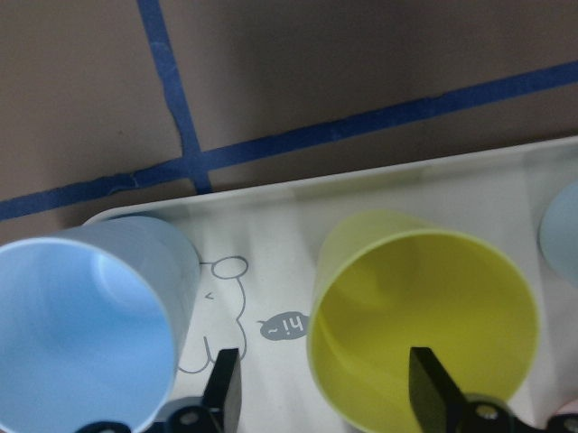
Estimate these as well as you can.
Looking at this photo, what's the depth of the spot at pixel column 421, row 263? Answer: 20.8 centimetres.
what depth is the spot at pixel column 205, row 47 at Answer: 19.6 centimetres.
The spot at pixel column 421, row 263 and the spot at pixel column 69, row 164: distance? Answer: 18.1 centimetres.
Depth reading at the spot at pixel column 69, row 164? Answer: 20.7 centimetres.
